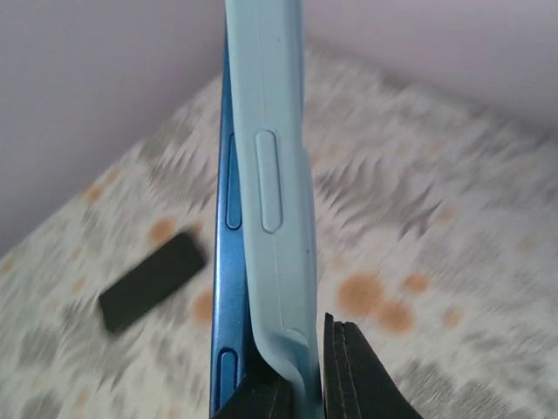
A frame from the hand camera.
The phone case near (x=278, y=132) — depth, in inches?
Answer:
About 2.6 inches.
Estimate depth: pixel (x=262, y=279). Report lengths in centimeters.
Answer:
About 6.7 centimeters.
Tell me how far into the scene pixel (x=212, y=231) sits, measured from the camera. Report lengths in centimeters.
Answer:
About 49.0 centimeters.
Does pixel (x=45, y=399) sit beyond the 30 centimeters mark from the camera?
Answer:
Yep.
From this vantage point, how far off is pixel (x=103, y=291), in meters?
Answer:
About 0.495 meters.
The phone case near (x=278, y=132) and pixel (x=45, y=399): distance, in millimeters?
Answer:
About 517 millimeters.
